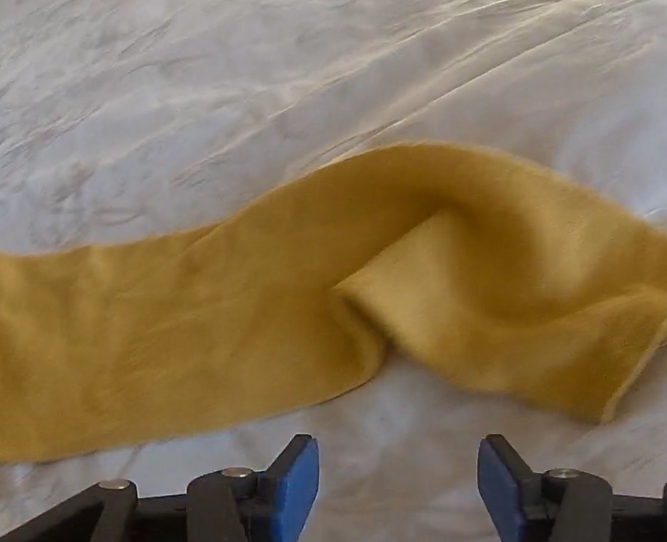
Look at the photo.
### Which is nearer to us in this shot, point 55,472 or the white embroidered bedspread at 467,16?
point 55,472

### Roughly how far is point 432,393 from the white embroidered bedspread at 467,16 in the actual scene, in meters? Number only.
0.250

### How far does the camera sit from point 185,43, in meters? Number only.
0.457

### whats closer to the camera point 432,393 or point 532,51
point 432,393

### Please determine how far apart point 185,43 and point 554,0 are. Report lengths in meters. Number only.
0.310

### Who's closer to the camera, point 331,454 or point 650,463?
point 650,463

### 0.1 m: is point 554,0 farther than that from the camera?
Yes

